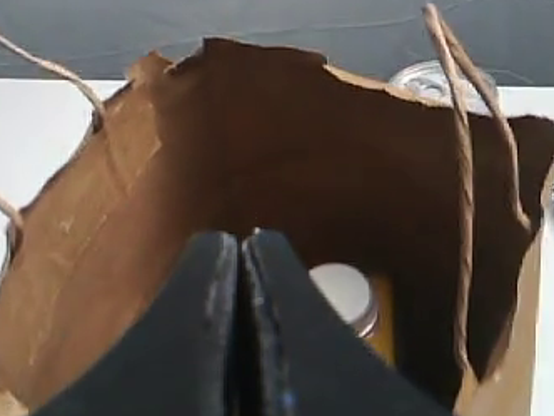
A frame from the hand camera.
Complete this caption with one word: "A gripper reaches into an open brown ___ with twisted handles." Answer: bag
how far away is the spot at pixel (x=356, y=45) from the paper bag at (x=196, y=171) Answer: The distance of the paper bag at (x=196, y=171) from the spot at pixel (x=356, y=45) is about 25.6 inches.
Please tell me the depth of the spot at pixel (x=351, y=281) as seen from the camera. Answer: Along the camera's viewing axis, the spot at pixel (x=351, y=281) is 16.4 inches out.
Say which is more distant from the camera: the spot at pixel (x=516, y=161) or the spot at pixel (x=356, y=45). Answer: Between the spot at pixel (x=516, y=161) and the spot at pixel (x=356, y=45), the one lying at greater depth is the spot at pixel (x=356, y=45).
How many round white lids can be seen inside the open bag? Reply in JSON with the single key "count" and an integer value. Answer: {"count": 1}
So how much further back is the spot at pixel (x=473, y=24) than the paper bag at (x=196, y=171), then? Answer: Behind the paper bag at (x=196, y=171), at a greater camera distance, sits the spot at pixel (x=473, y=24), by 21.6 inches.
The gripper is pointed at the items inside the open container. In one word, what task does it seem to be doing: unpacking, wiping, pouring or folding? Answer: unpacking
